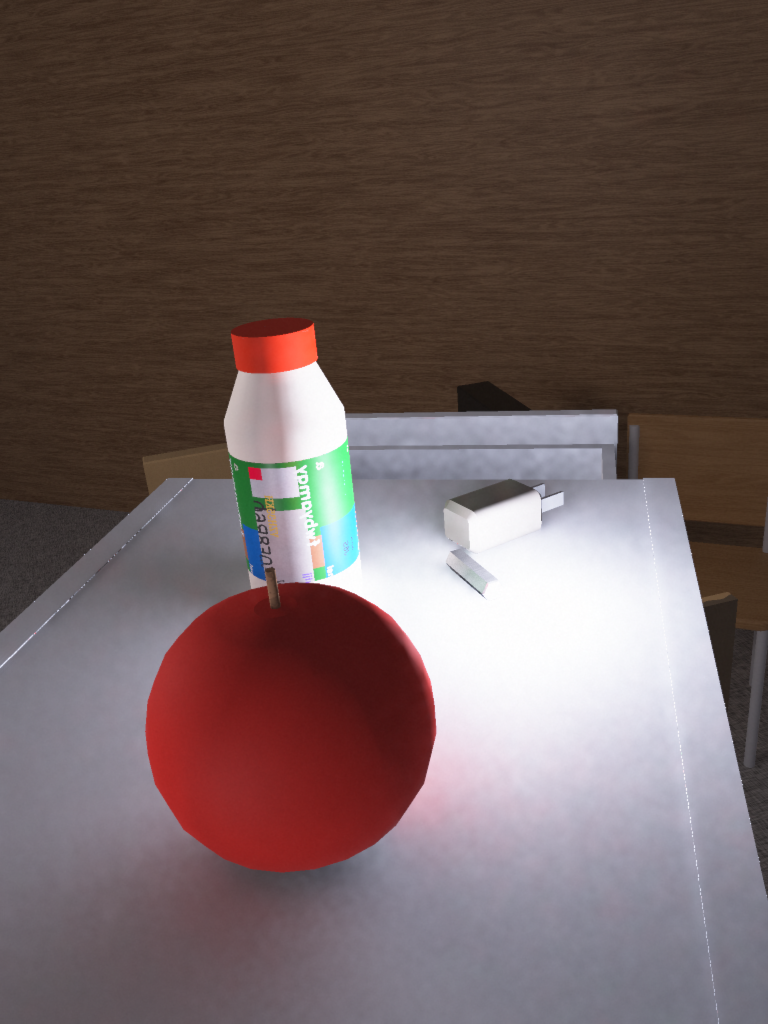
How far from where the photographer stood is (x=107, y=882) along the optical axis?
0.232 meters

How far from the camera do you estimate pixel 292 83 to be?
3213 mm

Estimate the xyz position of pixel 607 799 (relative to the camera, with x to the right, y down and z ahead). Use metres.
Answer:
(0.061, 0.079, 0.244)

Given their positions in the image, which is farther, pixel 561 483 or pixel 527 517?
pixel 561 483

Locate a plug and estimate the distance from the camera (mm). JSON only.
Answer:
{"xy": [497, 514], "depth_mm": 378}

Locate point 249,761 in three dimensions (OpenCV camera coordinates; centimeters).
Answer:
(-3.0, 5.5, 19.6)

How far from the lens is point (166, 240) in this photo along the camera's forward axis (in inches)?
144.88

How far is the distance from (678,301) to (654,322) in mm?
104

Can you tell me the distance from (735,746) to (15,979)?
2.577 metres

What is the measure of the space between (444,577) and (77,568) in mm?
167

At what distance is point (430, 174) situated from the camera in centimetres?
316.0

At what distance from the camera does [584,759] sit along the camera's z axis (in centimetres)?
26.0

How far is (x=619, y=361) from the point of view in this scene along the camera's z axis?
317.8cm

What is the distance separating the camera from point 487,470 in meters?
0.609

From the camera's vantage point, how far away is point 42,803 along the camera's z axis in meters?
0.262

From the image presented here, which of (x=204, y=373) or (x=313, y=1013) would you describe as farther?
(x=204, y=373)

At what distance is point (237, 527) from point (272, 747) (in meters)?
0.242

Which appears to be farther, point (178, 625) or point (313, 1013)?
point (178, 625)
